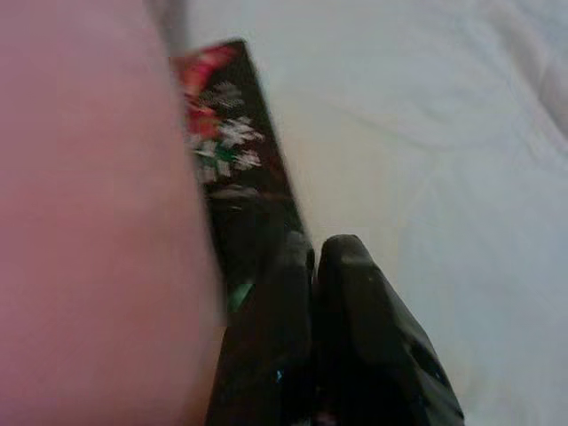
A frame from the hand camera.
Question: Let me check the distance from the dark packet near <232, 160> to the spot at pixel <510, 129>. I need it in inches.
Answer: Looks like 5.4 inches.

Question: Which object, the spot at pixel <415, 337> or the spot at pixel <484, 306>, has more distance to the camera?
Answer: It's the spot at pixel <484, 306>.

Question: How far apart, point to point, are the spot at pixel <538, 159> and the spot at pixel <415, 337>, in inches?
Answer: approx 5.8 inches

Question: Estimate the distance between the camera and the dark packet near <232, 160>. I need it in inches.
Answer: Close to 6.0 inches.

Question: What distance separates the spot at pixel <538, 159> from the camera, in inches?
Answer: It's 6.6 inches away.

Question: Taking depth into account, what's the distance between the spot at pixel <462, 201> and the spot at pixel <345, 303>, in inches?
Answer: About 4.6 inches, straight-line.

